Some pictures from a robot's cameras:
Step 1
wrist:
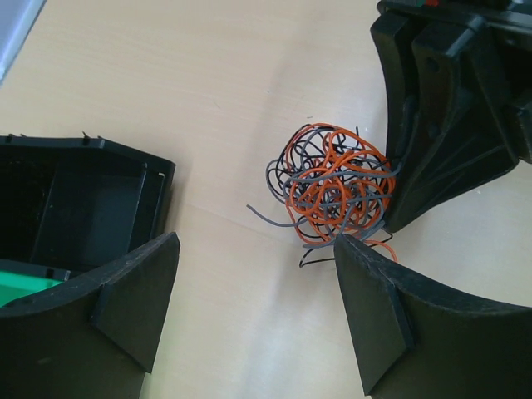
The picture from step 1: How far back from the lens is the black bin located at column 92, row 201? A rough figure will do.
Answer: 35 centimeters
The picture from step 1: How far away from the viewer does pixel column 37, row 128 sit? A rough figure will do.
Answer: 41 centimeters
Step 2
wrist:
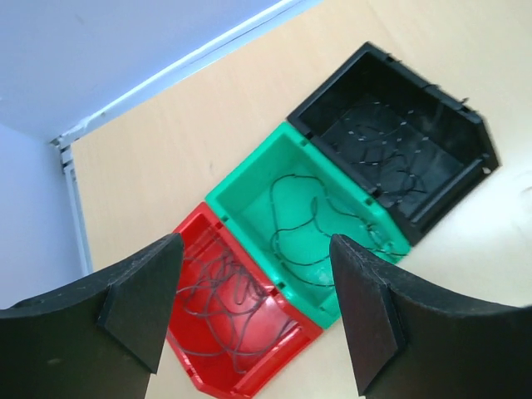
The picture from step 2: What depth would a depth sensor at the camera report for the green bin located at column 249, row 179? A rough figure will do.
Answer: 37 centimeters
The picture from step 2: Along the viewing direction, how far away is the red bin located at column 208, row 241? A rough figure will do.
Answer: 40 centimeters
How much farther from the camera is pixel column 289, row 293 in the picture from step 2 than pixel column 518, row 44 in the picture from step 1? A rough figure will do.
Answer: 18 centimeters
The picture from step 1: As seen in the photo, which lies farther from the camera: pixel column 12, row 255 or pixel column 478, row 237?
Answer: pixel column 12, row 255
